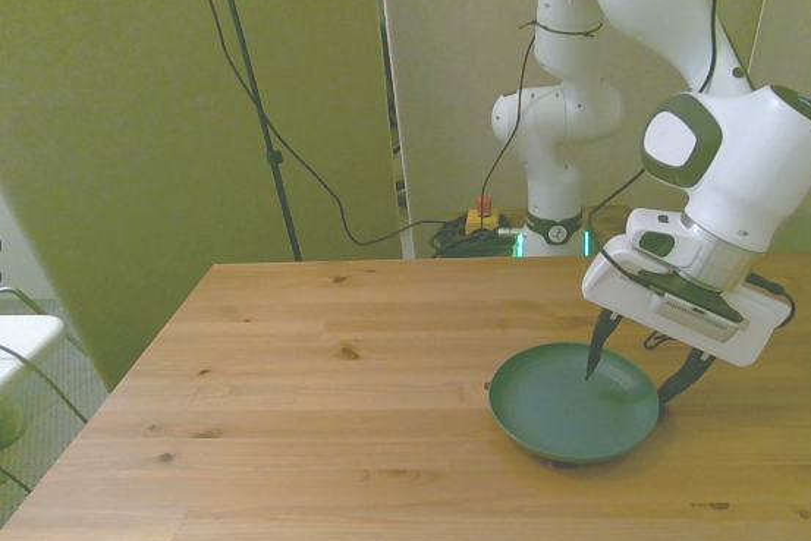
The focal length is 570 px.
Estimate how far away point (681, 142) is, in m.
0.539
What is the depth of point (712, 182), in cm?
52.5
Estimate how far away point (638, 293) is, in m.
0.591
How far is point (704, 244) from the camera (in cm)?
53.0
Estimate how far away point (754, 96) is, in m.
0.503
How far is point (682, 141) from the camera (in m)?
0.538
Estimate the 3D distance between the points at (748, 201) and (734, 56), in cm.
24.5
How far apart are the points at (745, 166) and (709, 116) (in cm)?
6.7
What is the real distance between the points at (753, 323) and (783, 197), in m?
0.140
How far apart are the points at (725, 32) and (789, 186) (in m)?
0.267
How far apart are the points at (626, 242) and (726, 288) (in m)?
0.103
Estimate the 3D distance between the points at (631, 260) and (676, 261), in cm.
4.4
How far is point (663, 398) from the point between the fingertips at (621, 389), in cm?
4.8
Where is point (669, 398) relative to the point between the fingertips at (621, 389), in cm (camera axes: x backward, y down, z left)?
2.4, 0.6, -4.9
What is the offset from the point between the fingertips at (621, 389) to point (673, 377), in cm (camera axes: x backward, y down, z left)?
3.3, -1.8, -5.0
